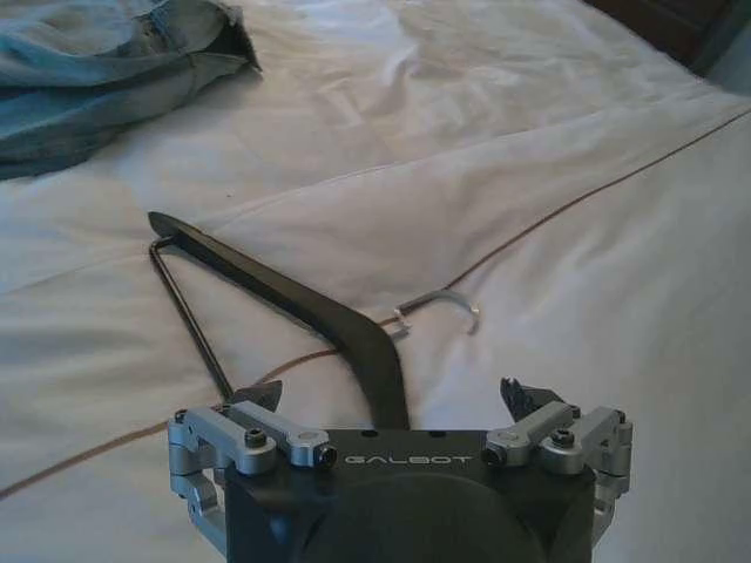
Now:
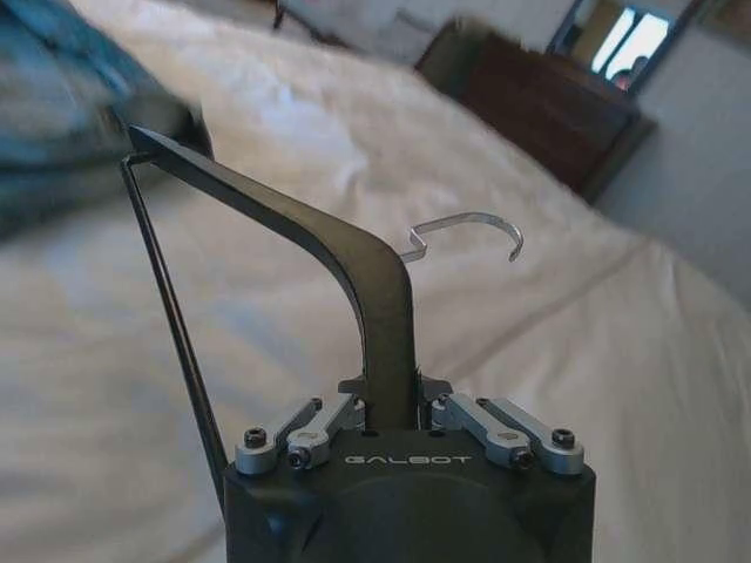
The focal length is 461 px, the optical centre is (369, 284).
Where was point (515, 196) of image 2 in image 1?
[592, 68]
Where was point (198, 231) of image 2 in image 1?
[246, 134]
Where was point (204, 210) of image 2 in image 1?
[251, 113]
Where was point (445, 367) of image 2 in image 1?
[480, 248]
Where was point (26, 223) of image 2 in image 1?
[98, 140]
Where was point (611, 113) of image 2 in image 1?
out of view
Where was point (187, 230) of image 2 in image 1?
[236, 134]
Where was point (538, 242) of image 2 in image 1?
[608, 117]
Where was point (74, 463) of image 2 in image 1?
[153, 327]
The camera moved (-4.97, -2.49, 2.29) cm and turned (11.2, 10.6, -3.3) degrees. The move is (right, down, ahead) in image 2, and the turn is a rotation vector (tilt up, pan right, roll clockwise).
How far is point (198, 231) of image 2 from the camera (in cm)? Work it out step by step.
Match in image 1: (246, 134)
Lens distortion: small
Corrected for the turn = (246, 134) rotated by (-11.2, -10.6, 3.3) degrees = (163, 213)
Parallax in x = 163 − 198 = -35 px
Pixels from centre = 163 − 369 = -206 px
Depth = (focal length × move right − pixels from centre × move ahead) / parallax = (461 × (-4.97) − (-206) × 2.29) / (-35) = (-2291.17 − (-471.74)) / (-35) = -1819.43 / (-35) = 52.0 cm
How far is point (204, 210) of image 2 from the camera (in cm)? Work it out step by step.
Match in image 1: (251, 113)
Lens distortion: small
Corrected for the turn = (251, 113) rotated by (-11.2, -10.6, 3.3) degrees = (172, 194)
Parallax in x = 172 − 204 = -32 px
Pixels from centre = 172 − 369 = -197 px
Depth = (focal length × move right − pixels from centre × move ahead) / parallax = (461 × (-4.97) − (-197) × 2.29) / (-32) = (-2291.17 − (-451.13)) / (-32) = -1840.04 / (-32) = 57.5 cm
